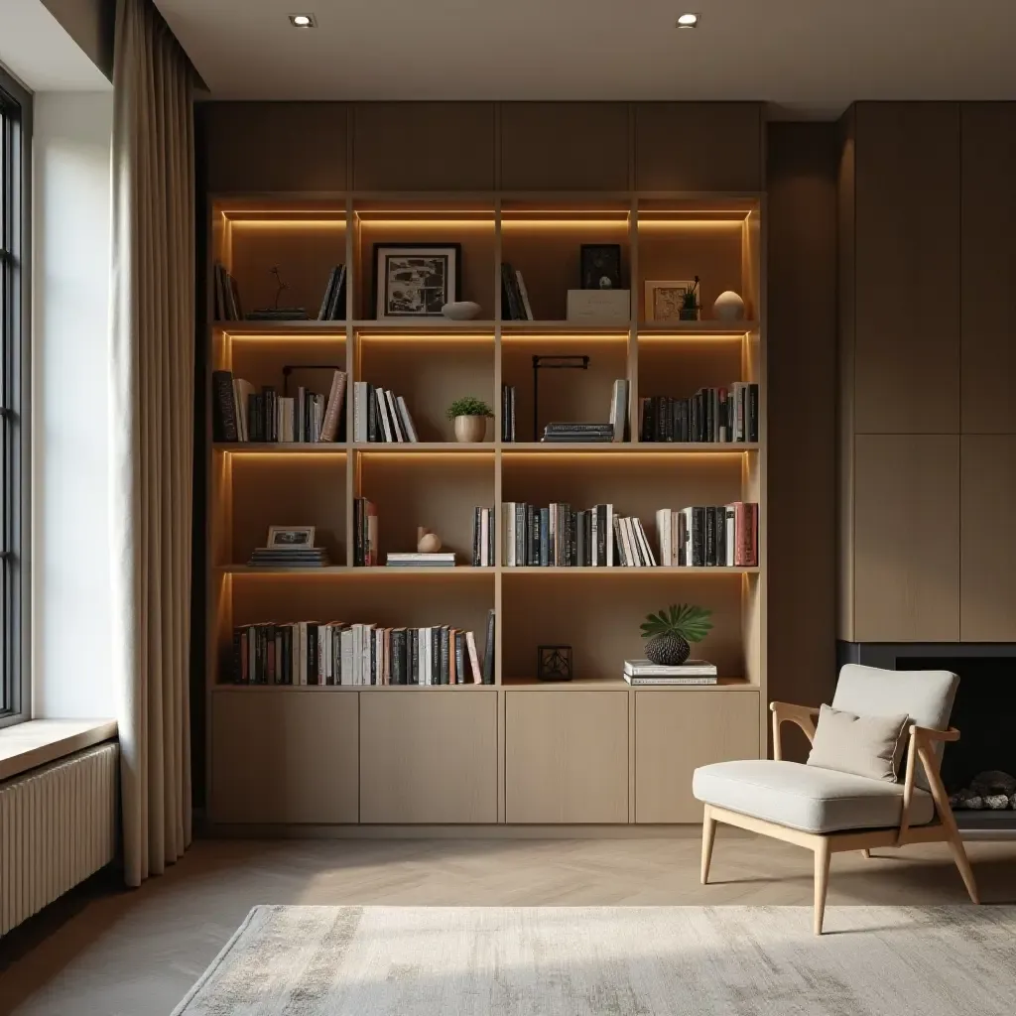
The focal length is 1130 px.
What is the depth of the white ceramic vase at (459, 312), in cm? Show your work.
Opposite edges: (441, 311), (481, 311)
True size ~ 17.7 cm
Apparent size = 481 - 441 = 40 px
Distance from the camera = focal length * true size / apparent size = 1130 * 17.7 / 40 = 500.0 cm
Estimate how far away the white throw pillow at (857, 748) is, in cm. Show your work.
Opposite edges: (815, 730), (902, 748)
True size ~ 32.6 cm
Apparent size = sqrt((902 - 815)**2 + (748 - 730)**2) = 89 px
Distance from the camera = focal length * true size / apparent size = 1130 * 32.6 / 89 = 413.9 cm
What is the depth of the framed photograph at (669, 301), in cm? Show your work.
Opposite edges: (644, 300), (700, 300)
True size ~ 26.0 cm
Apparent size = 700 - 644 = 56 px
Distance from the camera = focal length * true size / apparent size = 1130 * 26.0 / 56 = 524.6 cm
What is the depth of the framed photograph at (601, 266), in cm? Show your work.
Opposite edges: (601, 243), (601, 289)
True size ~ 21.2 cm
Apparent size = 289 - 243 = 46 px
Distance from the camera = focal length * true size / apparent size = 1130 * 21.2 / 46 = 520.8 cm
